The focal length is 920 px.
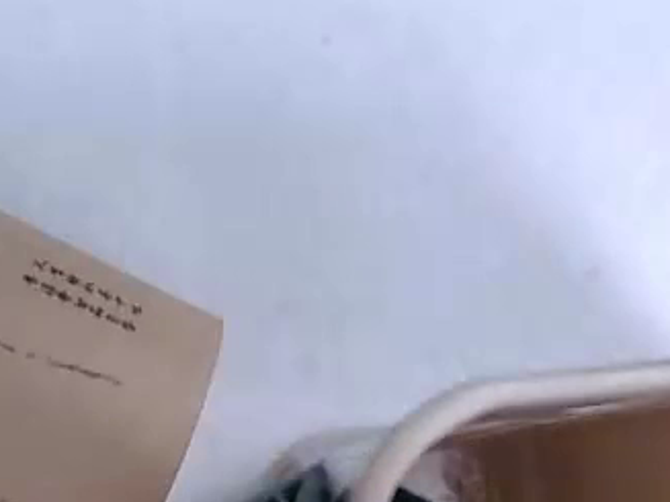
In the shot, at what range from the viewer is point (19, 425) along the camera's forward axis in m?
0.18

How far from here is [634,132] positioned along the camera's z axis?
284 millimetres

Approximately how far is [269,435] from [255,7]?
123 mm

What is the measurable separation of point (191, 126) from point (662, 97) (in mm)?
145

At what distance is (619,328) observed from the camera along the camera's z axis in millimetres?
268

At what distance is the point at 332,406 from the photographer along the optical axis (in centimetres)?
25.1

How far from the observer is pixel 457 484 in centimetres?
23.6

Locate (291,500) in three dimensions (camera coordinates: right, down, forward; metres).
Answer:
(-0.006, 0.033, 0.122)

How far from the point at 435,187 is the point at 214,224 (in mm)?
65

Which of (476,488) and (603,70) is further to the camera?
(603,70)

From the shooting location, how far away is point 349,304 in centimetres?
25.8

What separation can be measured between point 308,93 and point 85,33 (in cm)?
6.3

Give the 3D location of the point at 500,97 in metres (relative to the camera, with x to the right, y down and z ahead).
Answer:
(0.050, -0.046, 0.280)

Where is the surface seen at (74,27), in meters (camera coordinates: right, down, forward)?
(-0.071, -0.061, 0.265)

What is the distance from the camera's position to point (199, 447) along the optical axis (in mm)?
244

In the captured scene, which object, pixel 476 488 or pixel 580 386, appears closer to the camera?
pixel 580 386

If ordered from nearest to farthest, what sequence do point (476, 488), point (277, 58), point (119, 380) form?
point (119, 380), point (476, 488), point (277, 58)

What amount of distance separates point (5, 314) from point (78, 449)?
31mm

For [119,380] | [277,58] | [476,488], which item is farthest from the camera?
[277,58]

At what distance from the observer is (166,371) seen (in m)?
0.20

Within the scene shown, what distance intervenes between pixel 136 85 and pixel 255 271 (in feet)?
0.20

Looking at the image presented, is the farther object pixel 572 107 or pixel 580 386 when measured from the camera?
pixel 572 107

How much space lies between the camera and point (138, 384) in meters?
0.19
